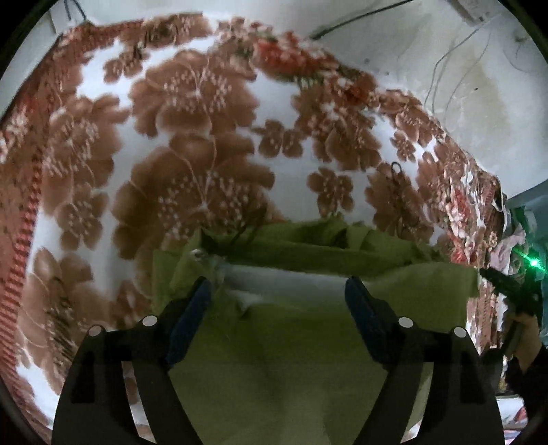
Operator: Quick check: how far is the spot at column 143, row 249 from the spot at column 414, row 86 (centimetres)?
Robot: Best guess: 69.1cm.
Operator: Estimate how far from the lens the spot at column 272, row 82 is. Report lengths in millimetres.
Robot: 297mm, roughly.
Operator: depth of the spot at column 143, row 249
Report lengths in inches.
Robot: About 7.6in.
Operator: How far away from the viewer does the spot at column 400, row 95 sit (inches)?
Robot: Around 16.0in.
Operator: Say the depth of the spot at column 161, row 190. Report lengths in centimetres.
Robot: Maybe 21.6cm.
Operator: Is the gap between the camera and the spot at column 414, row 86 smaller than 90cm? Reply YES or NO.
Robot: YES
